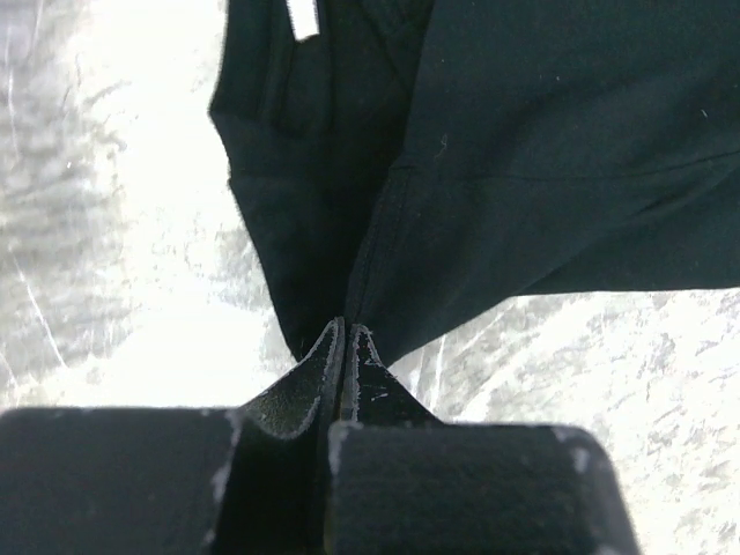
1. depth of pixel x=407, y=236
197mm
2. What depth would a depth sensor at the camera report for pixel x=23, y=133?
184mm
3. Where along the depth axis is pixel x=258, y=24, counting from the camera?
183mm
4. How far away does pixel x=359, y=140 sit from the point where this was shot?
199mm
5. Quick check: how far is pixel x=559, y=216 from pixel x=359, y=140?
99mm
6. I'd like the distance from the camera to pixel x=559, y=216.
210mm
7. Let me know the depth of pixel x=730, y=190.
224mm
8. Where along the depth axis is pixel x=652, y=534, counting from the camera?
313mm
